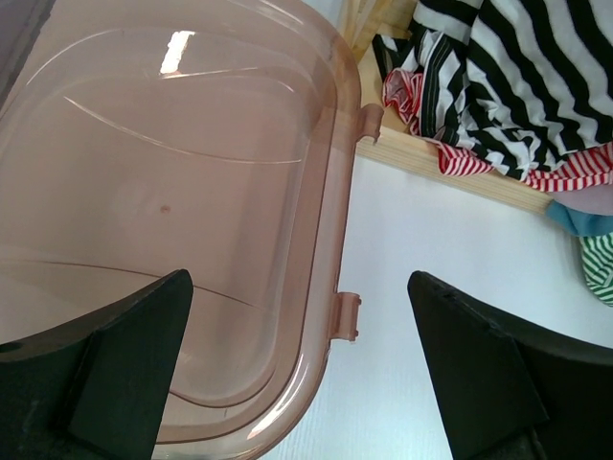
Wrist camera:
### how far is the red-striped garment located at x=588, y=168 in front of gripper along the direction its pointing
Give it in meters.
Around 0.25 m forward.

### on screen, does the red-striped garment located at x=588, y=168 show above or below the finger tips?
The red-striped garment located at x=588, y=168 appears above the finger tips in the picture.

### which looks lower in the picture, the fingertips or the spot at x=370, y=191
The fingertips are lower in the picture.

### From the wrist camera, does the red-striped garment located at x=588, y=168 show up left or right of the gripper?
Looks like right.

